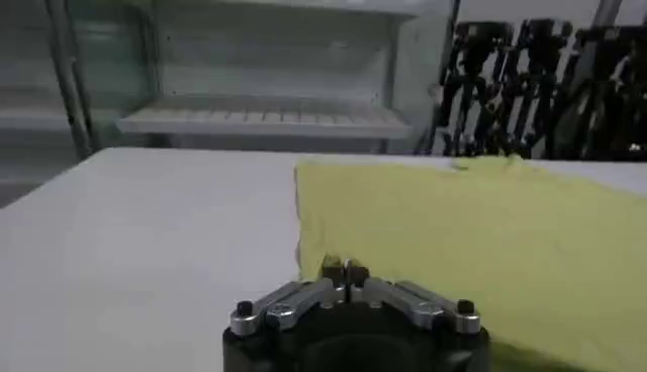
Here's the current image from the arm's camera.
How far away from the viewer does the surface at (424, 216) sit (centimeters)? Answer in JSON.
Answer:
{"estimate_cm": 41.0}
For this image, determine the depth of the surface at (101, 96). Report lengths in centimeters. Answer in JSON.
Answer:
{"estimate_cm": 91.5}
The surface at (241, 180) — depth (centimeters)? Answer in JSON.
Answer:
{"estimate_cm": 48.6}
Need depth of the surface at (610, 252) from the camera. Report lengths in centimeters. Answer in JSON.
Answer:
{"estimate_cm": 36.2}
